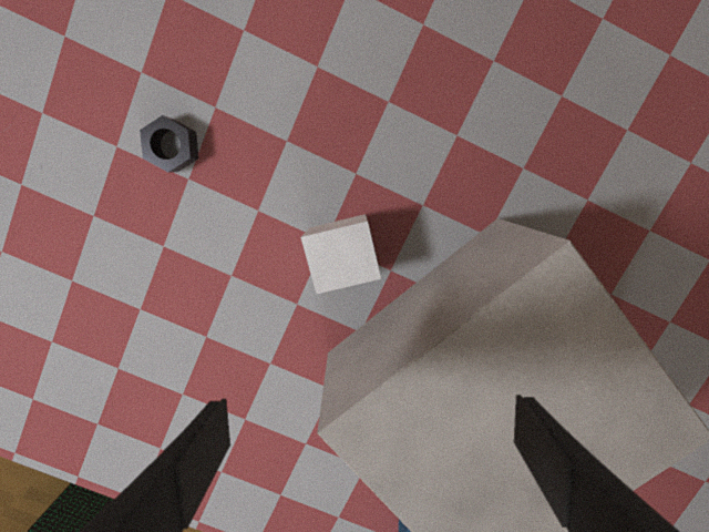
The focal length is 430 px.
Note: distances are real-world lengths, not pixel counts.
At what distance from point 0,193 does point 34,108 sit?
0.054m

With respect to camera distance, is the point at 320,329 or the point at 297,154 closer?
the point at 297,154

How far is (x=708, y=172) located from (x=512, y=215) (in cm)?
11.5

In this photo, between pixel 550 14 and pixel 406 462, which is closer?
pixel 406 462

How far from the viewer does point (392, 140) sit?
24.3cm

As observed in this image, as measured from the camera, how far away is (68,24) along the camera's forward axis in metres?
0.229

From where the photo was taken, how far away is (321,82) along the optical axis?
23.6 cm

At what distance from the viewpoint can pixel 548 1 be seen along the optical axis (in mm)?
228

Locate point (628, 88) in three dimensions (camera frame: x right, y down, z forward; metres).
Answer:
(0.153, -0.099, 0.237)

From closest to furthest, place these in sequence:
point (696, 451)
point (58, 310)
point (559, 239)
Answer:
point (559, 239), point (58, 310), point (696, 451)

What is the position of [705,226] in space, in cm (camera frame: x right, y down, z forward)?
(20.9, -2.3, 25.4)

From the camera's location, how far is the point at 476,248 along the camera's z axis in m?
0.234

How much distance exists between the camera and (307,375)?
27.3cm

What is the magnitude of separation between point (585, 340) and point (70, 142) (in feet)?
0.930

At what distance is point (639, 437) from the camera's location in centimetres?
18.6

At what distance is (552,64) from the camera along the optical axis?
23.5cm

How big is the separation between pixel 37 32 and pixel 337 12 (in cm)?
16.2

